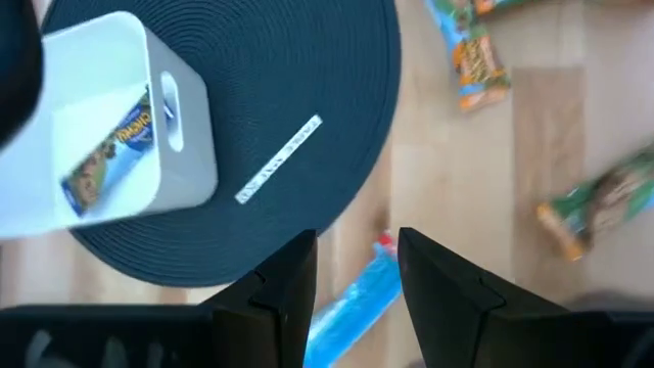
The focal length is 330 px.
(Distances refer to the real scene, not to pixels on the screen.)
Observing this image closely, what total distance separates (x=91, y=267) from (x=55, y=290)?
0.158 feet

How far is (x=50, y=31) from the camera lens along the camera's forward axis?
1.135 feet

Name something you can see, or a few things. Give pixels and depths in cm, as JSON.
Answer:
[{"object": "blue wrapper", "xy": [353, 307], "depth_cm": 23.7}]

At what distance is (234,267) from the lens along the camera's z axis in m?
0.282

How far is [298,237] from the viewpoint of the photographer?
3.85 inches

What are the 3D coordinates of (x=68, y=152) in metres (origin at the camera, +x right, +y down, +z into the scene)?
(-0.253, -0.034, 0.318)

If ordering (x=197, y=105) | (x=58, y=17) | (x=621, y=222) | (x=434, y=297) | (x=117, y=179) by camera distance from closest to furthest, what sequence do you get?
(x=434, y=297), (x=621, y=222), (x=197, y=105), (x=117, y=179), (x=58, y=17)

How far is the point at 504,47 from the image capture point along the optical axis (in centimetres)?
24.7

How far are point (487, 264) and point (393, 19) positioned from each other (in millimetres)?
204

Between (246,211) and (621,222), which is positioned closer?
(621,222)

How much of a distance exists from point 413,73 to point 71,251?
1.180 feet

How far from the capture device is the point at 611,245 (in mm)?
224

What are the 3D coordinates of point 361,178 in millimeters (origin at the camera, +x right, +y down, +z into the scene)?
(25, -7, 264)

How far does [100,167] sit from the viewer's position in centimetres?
28.9

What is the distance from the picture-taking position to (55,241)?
32.6 centimetres

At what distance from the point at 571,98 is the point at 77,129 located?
0.429 meters

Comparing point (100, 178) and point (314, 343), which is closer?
point (314, 343)

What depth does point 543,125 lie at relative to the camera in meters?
0.238
